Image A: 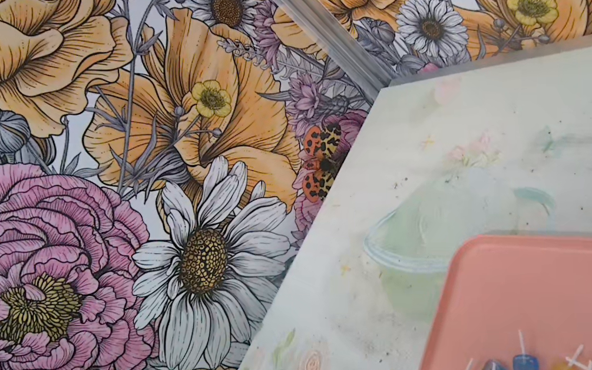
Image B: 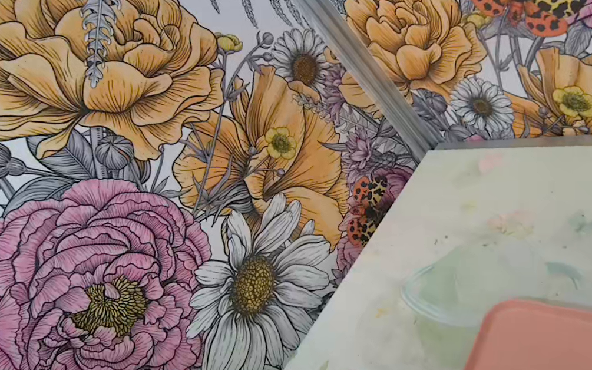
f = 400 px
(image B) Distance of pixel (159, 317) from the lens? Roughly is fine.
Close to 0.69 meters.
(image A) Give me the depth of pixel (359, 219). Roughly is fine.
I'd say 0.62 meters.
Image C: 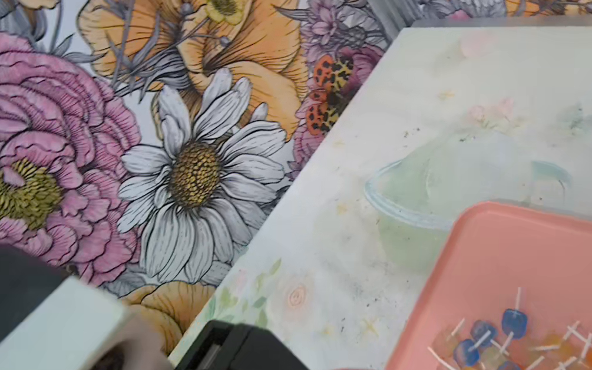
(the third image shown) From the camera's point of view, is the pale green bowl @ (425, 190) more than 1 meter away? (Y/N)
N
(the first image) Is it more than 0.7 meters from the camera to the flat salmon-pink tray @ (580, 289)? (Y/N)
N
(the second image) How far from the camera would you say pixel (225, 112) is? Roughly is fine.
It's roughly 0.72 meters from the lens.
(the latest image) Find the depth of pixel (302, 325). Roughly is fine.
About 0.51 meters from the camera.
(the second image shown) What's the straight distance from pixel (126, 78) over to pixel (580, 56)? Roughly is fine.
Just about 0.66 meters.
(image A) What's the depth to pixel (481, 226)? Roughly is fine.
I'd estimate 0.43 meters.
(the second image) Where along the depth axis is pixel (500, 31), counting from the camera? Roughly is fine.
Estimated at 0.54 meters.
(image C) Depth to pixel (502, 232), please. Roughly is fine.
The camera is 0.38 meters from pixel (502, 232).
